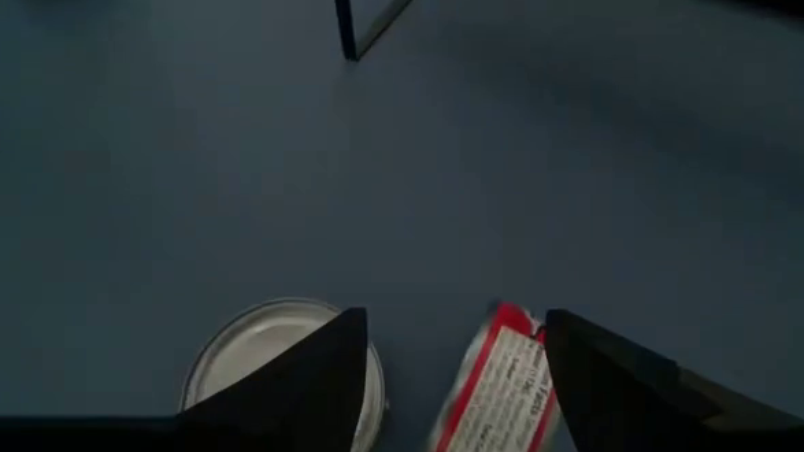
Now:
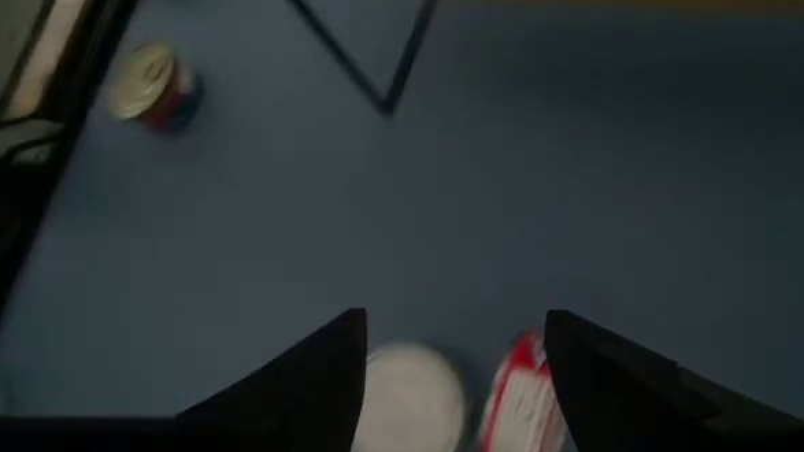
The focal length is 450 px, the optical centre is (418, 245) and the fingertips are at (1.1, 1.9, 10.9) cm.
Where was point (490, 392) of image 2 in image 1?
[459, 368]
